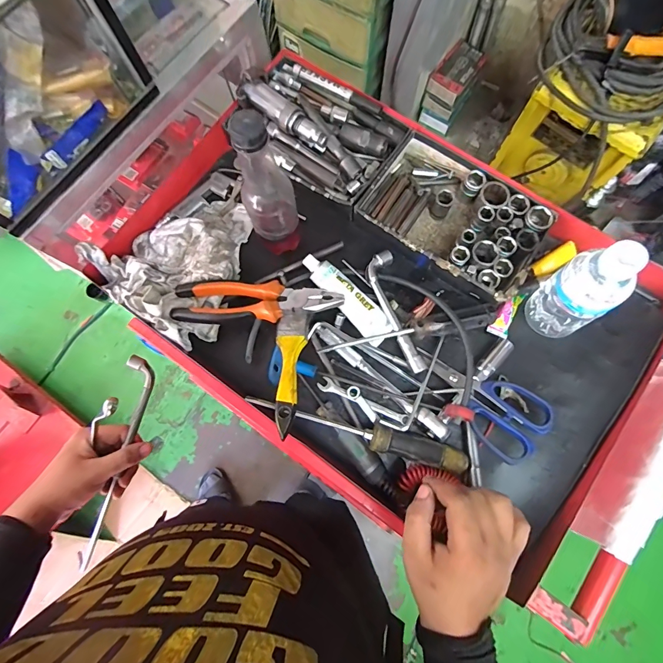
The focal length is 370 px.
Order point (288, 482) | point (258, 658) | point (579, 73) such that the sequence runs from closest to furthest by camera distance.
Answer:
point (258, 658) < point (579, 73) < point (288, 482)

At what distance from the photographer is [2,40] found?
353 mm

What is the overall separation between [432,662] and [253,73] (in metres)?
0.66

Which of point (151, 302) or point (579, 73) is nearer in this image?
point (151, 302)

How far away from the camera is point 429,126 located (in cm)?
150.8

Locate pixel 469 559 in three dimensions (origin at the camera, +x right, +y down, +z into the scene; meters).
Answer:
(0.115, 0.189, 0.309)

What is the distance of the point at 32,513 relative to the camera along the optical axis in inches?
14.99

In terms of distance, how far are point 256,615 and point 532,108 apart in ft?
4.18

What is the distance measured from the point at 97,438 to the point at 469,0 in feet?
5.52

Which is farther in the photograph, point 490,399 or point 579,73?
point 579,73

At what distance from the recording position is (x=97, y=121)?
1.327 feet

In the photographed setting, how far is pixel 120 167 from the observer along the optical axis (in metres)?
0.45

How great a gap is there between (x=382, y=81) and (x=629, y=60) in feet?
2.63

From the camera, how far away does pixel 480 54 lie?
1413 millimetres

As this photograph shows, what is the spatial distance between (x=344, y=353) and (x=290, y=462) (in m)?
1.00

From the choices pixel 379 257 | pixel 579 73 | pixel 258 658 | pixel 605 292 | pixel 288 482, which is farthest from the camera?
pixel 288 482

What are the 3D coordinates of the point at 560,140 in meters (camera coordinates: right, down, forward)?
(0.653, -0.544, 1.062)

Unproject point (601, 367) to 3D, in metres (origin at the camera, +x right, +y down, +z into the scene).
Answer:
(0.312, 0.042, 0.430)

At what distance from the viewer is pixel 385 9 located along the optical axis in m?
1.22

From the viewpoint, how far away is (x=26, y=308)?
4.593ft

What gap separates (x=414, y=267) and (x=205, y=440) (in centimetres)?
111.8

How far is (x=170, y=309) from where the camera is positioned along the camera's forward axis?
0.43 meters

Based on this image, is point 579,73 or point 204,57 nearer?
point 204,57
